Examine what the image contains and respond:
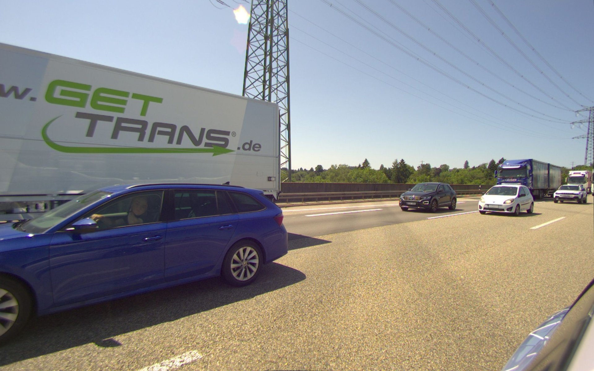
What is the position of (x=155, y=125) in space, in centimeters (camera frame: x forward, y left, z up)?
(654, 293, 116)

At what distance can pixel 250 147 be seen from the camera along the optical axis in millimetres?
8147

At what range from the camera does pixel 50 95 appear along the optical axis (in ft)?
17.7

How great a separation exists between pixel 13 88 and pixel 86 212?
3487mm

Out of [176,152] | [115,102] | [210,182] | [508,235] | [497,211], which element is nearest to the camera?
[210,182]

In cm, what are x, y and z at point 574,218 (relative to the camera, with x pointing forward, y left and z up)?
(1324, -1214, -151)

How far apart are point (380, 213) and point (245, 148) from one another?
8607 mm

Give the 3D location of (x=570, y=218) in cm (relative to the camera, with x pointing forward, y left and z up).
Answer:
(1301, -1177, -150)

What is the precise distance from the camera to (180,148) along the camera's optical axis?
6922 mm

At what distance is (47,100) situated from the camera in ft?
17.6

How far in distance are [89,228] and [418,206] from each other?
15164 mm

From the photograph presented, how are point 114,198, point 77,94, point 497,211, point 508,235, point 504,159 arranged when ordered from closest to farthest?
1. point 114,198
2. point 77,94
3. point 508,235
4. point 497,211
5. point 504,159

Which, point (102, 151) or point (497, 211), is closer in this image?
point (102, 151)

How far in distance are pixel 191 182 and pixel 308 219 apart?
26.0 ft

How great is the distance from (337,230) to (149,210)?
6.52 meters

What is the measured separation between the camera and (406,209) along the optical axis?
1694 cm

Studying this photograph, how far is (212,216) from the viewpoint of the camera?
420 cm

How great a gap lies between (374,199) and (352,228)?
51.5ft

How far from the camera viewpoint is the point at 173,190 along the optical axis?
400 centimetres

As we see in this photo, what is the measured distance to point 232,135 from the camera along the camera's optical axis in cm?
784

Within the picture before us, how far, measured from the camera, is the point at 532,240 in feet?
26.3

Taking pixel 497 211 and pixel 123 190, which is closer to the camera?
pixel 123 190

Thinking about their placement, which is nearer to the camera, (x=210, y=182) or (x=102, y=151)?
(x=210, y=182)
